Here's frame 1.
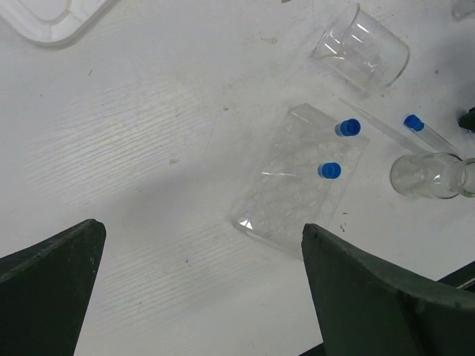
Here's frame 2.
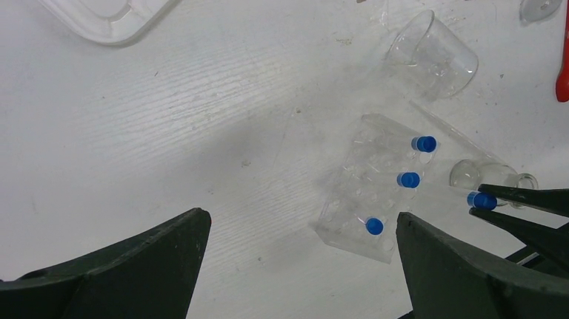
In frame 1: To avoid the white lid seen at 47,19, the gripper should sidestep right.
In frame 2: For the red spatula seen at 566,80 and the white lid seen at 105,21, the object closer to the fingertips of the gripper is the white lid.
